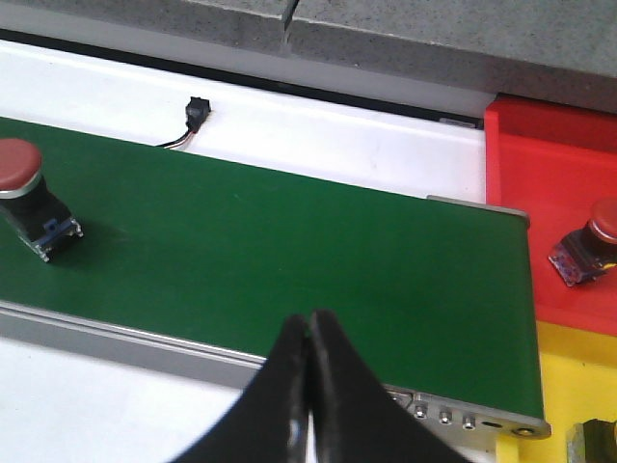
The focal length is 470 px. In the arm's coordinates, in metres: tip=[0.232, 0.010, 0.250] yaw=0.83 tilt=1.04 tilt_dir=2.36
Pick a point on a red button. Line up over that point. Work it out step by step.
Red button: at (29, 198)
Where the gripper would land: below the image
Gap right in the image ~ -0.157 m
Gap up in the image ~ 0.138 m
Image right, in the arm's axes = (cos(yaw), sin(yaw)) = (cos(0.83), sin(0.83)) = (0.675, 0.738)
Image up, in the arm's axes = (-sin(yaw), cos(yaw)) = (-0.738, 0.675)
Move = gap right * image right + gap up * image up = -0.157 * (0.675, 0.738) + 0.138 * (-0.738, 0.675) = (-0.208, -0.023) m
Target = tip + move = (0.232, 0.010) + (-0.208, -0.023) = (0.024, -0.013) m
Distance to move = sqrt((-0.208)**2 + (-0.023)**2) = 0.209 m
Lined up to begin with (within 0.02 m)? 0.209 >= 0.02, so no
